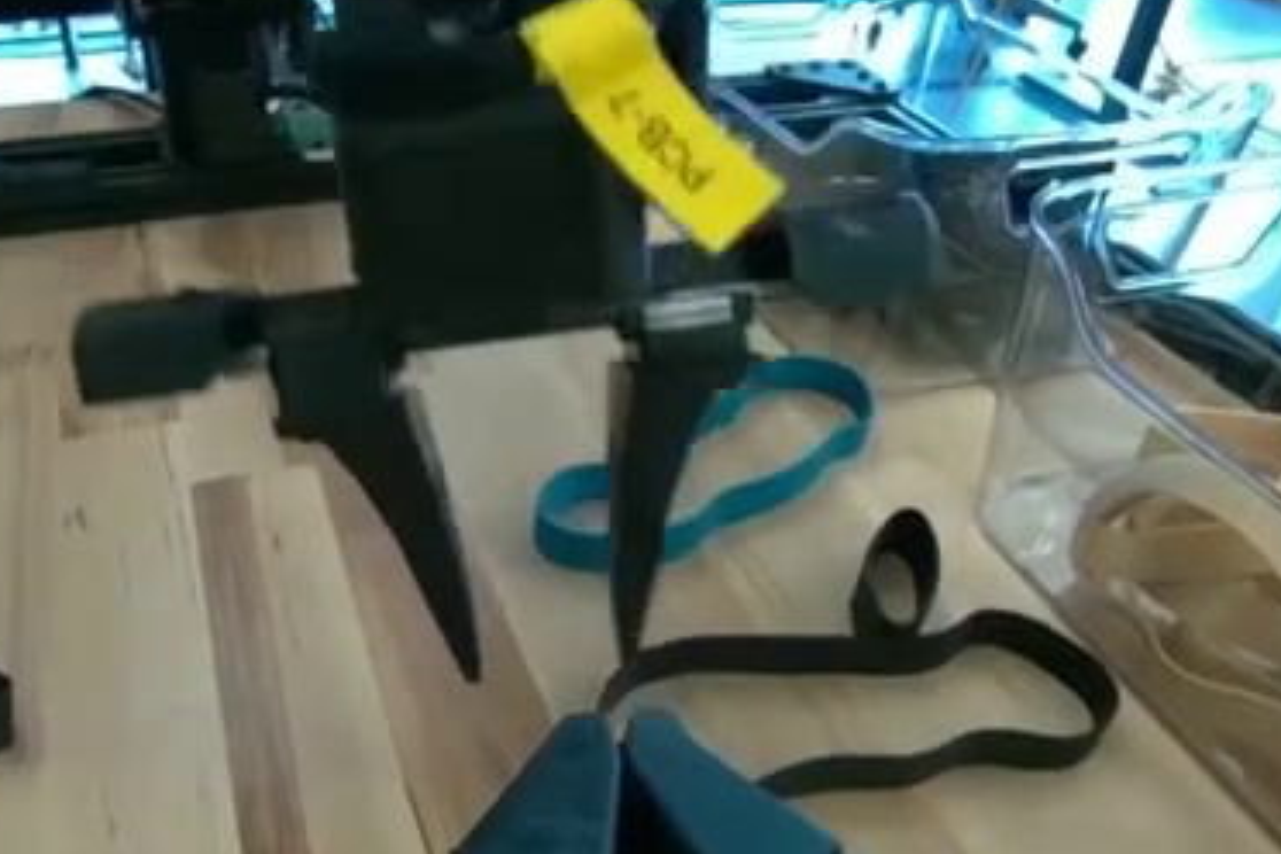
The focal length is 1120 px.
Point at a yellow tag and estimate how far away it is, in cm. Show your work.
Location: (693, 170)
Edges: (608, 150), (685, 87)
Size in the image = √((685 − 608)² + (150 − 87)²) = 99 px
Actual size ≈ 1.5 cm
Distance = focal length × actual size ÷ size in the image = 1120 × 1.5 ÷ 99 = 17.0 cm
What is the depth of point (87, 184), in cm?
53.1
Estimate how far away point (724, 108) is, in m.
0.472
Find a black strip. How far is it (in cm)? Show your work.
Location: (886, 649)
Edges: (608, 684), (1056, 630)
Size in the image = √((1056 − 608)² + (684 − 630)²) = 451 px
Actual size ≈ 13.5 cm
Distance = focal length × actual size ÷ size in the image = 1120 × 13.5 ÷ 451 = 33.5 cm
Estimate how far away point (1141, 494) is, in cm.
32.0
